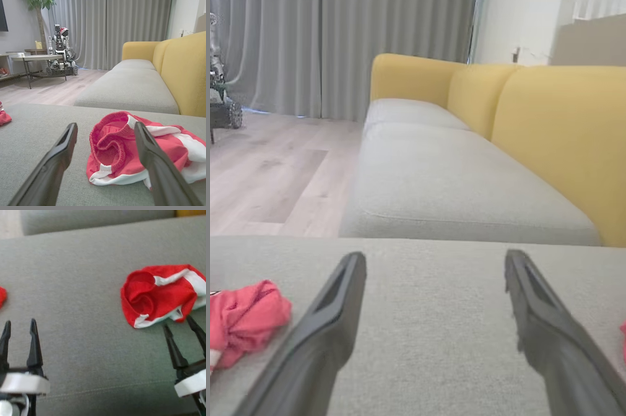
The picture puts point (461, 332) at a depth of 0.33 m.
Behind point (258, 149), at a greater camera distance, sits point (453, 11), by 1.25 m.
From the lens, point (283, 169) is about 2.04 m away.
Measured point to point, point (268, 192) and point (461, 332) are 1.55 m apart.
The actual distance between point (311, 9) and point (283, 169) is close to 2.25 m.
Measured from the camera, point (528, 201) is 0.80 m away.
